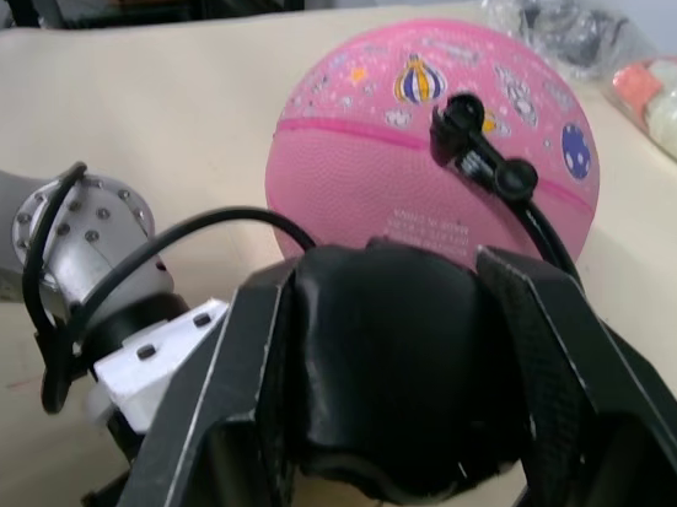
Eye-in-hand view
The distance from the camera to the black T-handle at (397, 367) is 7 cm.
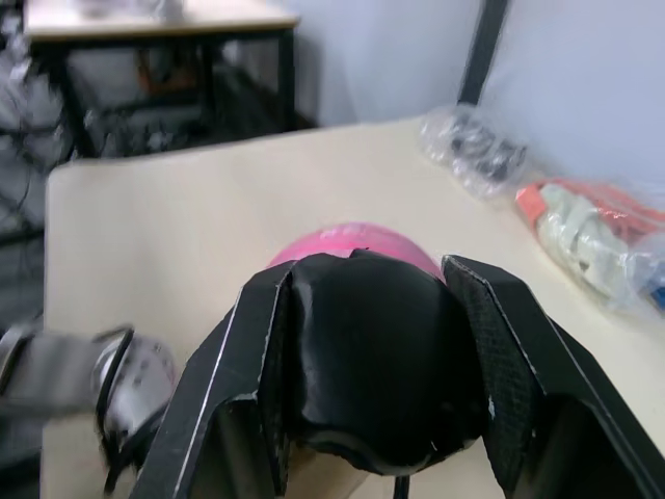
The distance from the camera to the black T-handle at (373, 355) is 7 cm.
